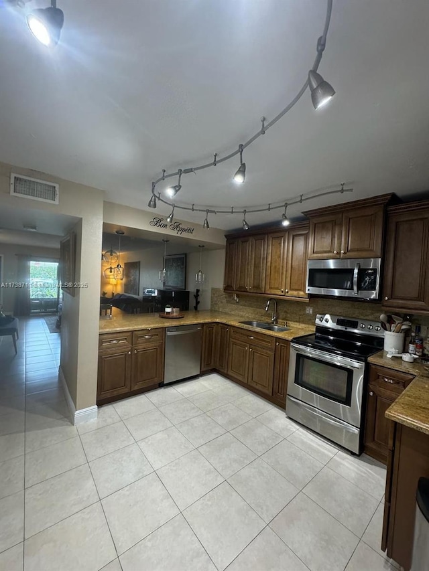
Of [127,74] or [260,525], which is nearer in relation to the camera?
[127,74]

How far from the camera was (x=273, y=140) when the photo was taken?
150cm

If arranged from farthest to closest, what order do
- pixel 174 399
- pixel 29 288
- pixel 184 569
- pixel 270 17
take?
pixel 29 288 > pixel 174 399 > pixel 184 569 > pixel 270 17

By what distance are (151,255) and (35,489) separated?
573 centimetres

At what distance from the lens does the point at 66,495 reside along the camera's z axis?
164 cm

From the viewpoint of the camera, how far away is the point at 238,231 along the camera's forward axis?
3.97m

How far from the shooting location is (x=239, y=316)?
13.5 feet

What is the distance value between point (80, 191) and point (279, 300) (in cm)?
294

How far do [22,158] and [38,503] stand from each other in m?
2.55

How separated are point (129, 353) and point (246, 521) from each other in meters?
1.99

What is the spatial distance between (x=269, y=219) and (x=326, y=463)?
2.86 meters

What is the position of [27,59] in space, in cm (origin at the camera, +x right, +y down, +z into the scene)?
(-81, -98, 101)

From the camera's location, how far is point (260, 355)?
3125 millimetres

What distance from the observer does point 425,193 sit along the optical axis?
2.22 metres

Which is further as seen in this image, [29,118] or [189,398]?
[189,398]

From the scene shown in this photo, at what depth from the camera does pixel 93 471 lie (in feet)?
6.07

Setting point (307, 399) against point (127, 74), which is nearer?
point (127, 74)

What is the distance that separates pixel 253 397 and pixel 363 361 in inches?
61.6

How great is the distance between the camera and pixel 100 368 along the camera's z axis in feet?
8.77

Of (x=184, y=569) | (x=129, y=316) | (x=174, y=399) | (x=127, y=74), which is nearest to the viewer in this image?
(x=127, y=74)

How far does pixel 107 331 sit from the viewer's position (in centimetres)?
266

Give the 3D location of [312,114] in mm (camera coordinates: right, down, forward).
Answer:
(526, -919, 1250)

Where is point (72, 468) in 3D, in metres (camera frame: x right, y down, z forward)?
(-1.14, 1.47, 1.87)
